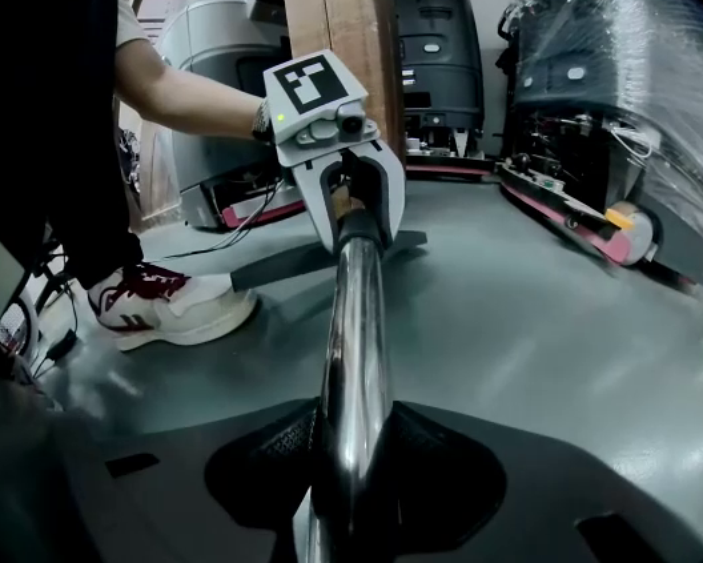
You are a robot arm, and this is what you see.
Please compute the straight-line distance between the point at (192, 312) and the black floor nozzle at (305, 261). Round it. Write numbers in words. Answer: fifteen centimetres
Depth-wise, the point at (448, 189) or the point at (192, 312): which comes first? Answer: the point at (192, 312)
How much farther into the scene does the point at (304, 290) lie than the point at (308, 261)? Round it. Write numbers in words. Answer: six centimetres
What's the z-distance of the black floor nozzle at (305, 261) from the camera? Round it. Write numbers in words. Answer: twenty-one centimetres
what is distance of the point at (233, 244) to the camera
Round it. Write numbers in words. Answer: forty-six centimetres
Tell me how far into the scene the point at (309, 282) sits, measured from the camera. Round it. Write numbers in words. Answer: twenty-nine centimetres
From the point at (392, 306), how far is the point at (308, 261)? Round it. Write numbers in words. Answer: eleven centimetres
